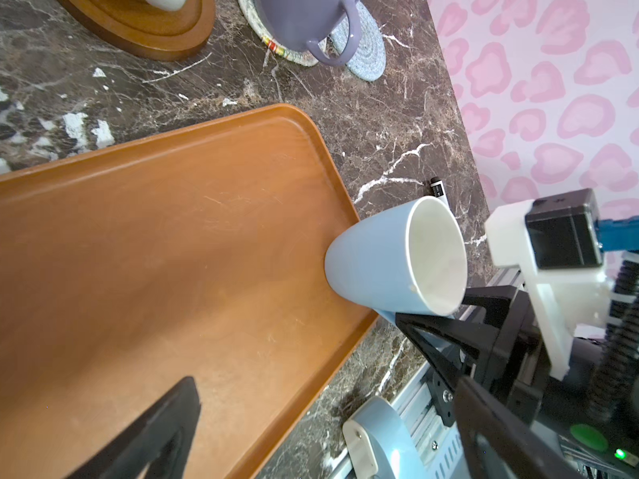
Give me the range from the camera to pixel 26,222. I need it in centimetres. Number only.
14.8
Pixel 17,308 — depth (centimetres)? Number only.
14.2
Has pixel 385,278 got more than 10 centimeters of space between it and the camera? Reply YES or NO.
YES.
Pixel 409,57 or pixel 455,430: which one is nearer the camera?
pixel 455,430
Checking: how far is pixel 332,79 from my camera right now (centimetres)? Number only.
31.7
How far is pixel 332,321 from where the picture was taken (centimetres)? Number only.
25.7
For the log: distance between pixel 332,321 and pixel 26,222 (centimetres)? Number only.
21.9
